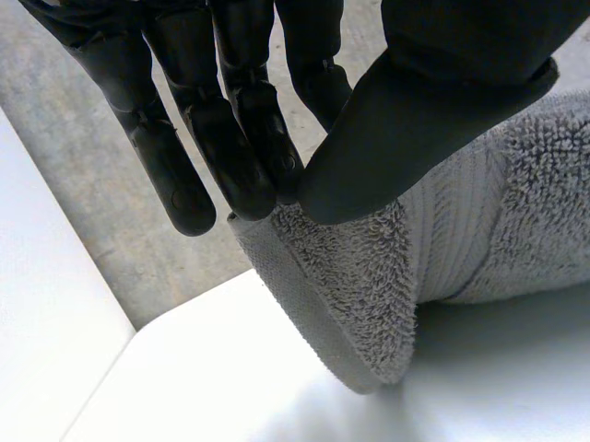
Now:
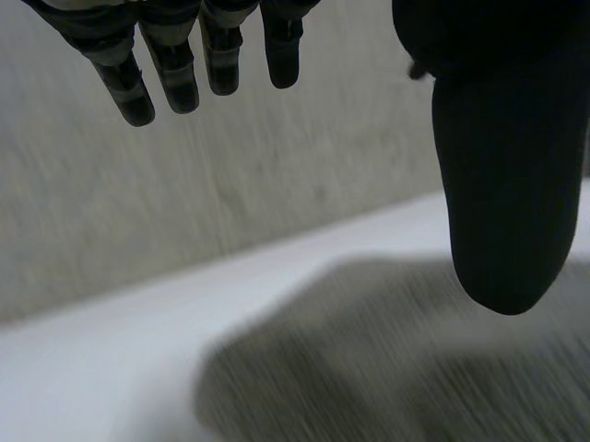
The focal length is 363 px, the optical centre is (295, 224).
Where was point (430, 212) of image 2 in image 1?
out of view
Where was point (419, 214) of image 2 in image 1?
out of view
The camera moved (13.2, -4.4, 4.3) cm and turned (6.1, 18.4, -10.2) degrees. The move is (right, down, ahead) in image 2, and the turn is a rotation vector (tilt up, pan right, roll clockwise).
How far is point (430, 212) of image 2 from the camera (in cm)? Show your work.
Same point in image 1: out of view, so can't triangulate
Estimated depth ≈ 75.6 cm
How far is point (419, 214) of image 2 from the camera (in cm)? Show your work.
Same point in image 1: out of view, so can't triangulate
Estimated depth ≈ 75.4 cm
